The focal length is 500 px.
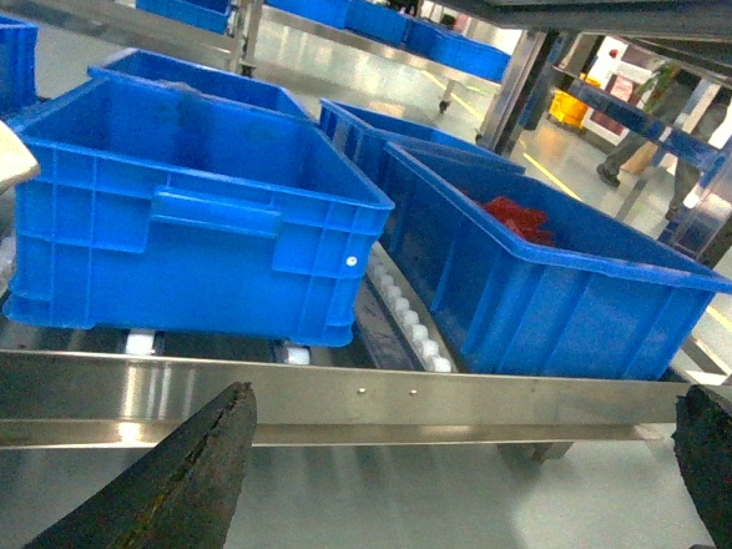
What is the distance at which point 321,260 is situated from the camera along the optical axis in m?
0.495

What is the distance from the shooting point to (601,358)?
630mm

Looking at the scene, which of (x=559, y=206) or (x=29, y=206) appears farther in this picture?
(x=559, y=206)

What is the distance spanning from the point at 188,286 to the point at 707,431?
45.3 cm

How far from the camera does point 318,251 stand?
1.602ft

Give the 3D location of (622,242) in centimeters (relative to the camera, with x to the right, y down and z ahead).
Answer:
(41.0, -5.1, 77.4)

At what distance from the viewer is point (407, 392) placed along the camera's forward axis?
556mm

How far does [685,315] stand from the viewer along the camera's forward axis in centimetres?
62.6

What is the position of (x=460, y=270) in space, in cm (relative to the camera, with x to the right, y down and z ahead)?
(12.0, -0.5, 62.2)

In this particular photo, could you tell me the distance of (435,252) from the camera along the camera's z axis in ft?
2.290

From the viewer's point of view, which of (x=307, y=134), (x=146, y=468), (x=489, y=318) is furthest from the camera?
(x=307, y=134)

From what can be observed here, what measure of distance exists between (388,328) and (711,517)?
0.566 m

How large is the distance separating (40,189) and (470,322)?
44.1 cm

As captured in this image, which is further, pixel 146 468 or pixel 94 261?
pixel 94 261

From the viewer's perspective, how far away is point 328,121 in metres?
1.083

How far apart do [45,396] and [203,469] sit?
0.438 metres

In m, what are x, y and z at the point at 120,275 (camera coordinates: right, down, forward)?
(-0.220, 0.001, 0.454)

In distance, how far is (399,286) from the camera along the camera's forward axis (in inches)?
29.73

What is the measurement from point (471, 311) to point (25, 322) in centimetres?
45.0

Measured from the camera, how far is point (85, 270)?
1.459 ft

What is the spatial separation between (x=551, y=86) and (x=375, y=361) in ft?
3.412

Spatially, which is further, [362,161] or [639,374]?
[362,161]

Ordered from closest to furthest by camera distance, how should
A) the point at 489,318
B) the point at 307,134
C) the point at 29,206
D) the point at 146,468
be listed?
the point at 146,468 → the point at 29,206 → the point at 489,318 → the point at 307,134
